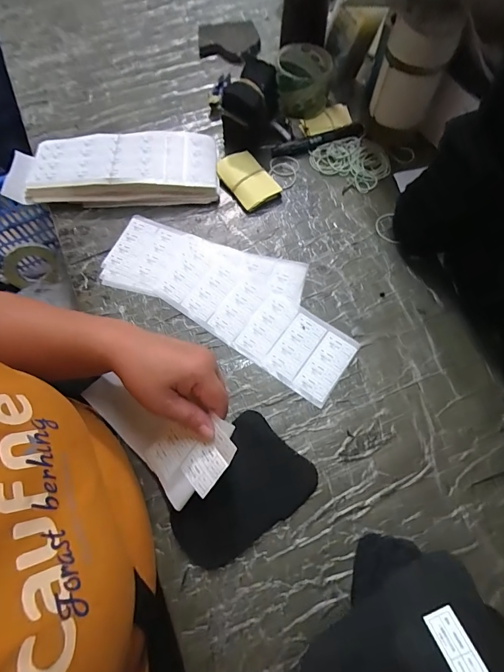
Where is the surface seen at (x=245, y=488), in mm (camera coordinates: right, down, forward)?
(-7, 159, 383)

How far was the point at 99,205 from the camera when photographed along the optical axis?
1.705 feet

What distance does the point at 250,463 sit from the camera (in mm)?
388

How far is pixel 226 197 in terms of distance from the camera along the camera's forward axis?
53.4 cm

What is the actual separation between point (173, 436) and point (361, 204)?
1.332ft

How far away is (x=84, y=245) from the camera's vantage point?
49.6 cm

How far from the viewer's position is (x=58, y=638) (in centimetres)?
20.6

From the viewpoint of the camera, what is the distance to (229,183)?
526 millimetres

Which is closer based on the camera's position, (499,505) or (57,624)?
(57,624)

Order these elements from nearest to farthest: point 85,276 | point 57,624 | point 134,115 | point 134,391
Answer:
point 57,624 → point 134,391 → point 85,276 → point 134,115

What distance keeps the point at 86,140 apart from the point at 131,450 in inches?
16.89

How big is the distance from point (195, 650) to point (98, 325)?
0.306m

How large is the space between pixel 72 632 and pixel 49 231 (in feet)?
2.993

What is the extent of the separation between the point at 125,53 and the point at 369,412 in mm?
770

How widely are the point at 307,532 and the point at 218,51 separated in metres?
0.755

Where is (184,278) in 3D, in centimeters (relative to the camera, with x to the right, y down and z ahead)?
(-8.8, -7.4, 48.0)

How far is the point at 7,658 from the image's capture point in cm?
18.5

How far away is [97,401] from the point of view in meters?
0.413

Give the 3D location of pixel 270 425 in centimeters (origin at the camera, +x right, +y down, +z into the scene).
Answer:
(2.0, 10.0, 41.0)

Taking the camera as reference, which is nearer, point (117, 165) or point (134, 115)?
point (117, 165)

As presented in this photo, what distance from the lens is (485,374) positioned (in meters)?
0.432

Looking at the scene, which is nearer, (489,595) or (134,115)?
(489,595)

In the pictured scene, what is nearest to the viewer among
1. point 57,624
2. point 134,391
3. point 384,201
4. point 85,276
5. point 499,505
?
point 57,624
